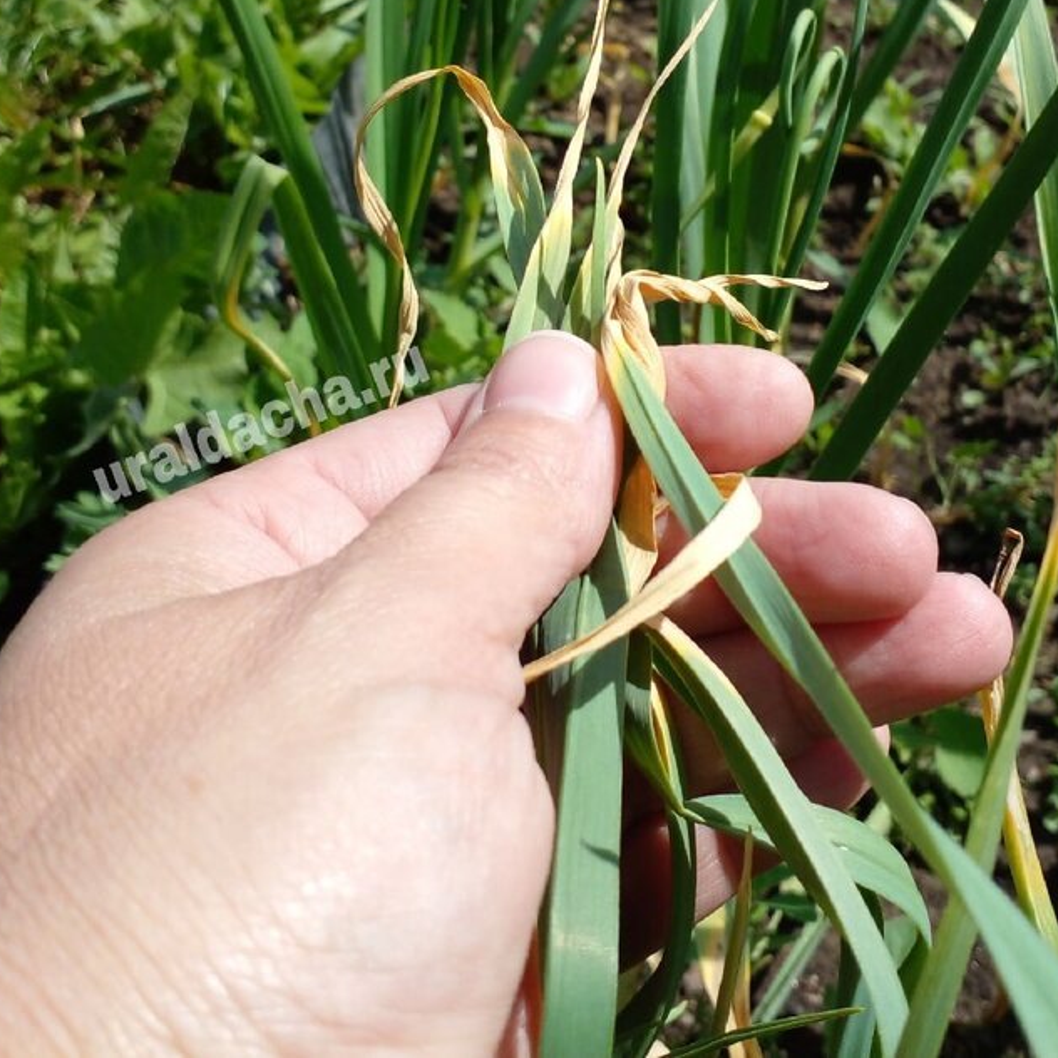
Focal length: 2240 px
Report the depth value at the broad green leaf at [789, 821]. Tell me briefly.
The depth is 330 mm.
